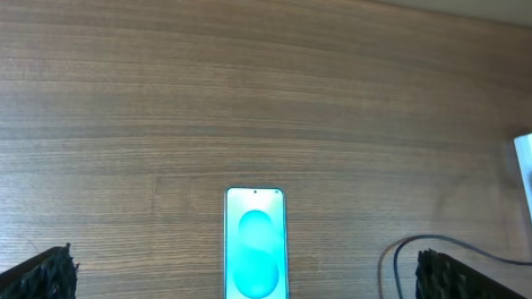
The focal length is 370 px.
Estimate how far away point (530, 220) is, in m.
0.528
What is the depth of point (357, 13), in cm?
55.7
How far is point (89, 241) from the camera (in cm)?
37.5
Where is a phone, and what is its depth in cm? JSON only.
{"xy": [256, 230], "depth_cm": 41.4}
